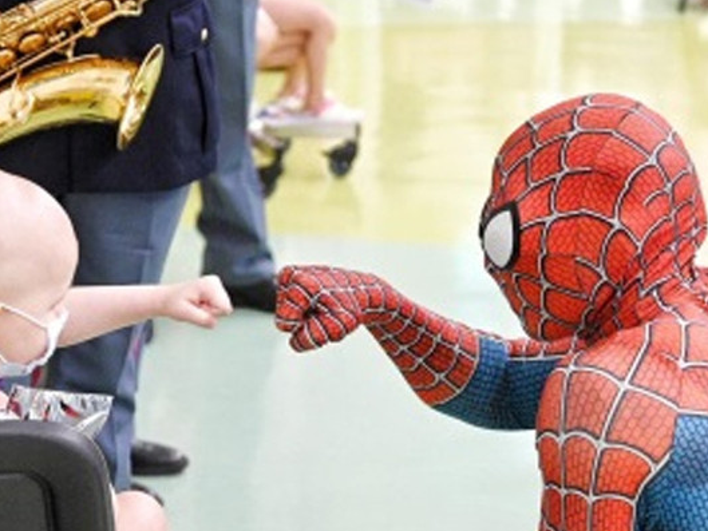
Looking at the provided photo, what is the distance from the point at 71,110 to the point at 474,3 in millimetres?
5202

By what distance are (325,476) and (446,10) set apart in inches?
172

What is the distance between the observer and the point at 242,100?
4481 millimetres

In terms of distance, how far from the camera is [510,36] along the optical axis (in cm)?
750

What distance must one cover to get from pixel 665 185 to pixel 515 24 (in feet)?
18.8

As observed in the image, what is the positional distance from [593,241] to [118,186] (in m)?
1.22

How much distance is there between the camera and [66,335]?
8.23 ft

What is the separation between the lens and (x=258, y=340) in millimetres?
4556

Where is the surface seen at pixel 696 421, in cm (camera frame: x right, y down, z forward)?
(35, 16, 198)

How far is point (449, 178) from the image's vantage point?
584 cm

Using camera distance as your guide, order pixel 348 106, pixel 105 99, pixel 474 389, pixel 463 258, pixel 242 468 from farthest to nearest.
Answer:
1. pixel 348 106
2. pixel 463 258
3. pixel 242 468
4. pixel 105 99
5. pixel 474 389

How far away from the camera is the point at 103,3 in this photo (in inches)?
118

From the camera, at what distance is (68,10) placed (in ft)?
9.86

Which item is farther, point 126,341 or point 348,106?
point 348,106

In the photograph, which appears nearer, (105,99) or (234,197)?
(105,99)

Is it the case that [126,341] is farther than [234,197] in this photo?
No

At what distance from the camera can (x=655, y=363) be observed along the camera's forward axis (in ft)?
6.58

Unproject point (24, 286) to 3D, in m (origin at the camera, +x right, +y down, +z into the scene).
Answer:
(-0.38, 0.02, 2.24)

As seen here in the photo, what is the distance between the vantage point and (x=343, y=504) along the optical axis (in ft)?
12.4

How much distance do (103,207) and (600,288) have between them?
1.24 m

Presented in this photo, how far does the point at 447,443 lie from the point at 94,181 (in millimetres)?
1236

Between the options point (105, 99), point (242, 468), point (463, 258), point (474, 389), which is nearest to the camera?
point (474, 389)

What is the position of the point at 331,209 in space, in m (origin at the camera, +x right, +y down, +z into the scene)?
(-0.06, -0.16, 5.54)
